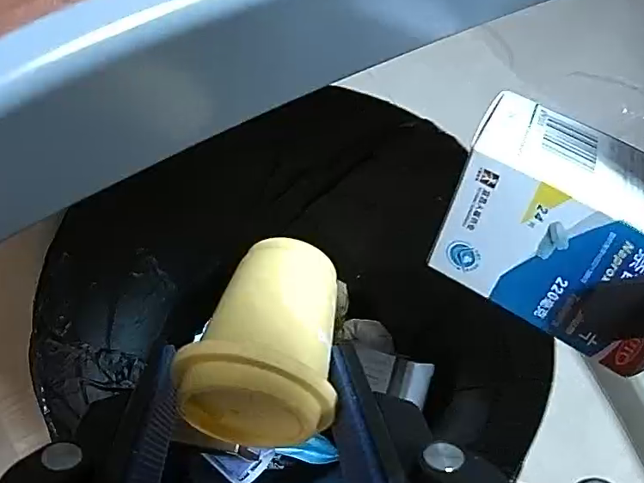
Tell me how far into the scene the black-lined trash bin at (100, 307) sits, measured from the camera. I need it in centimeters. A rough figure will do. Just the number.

24

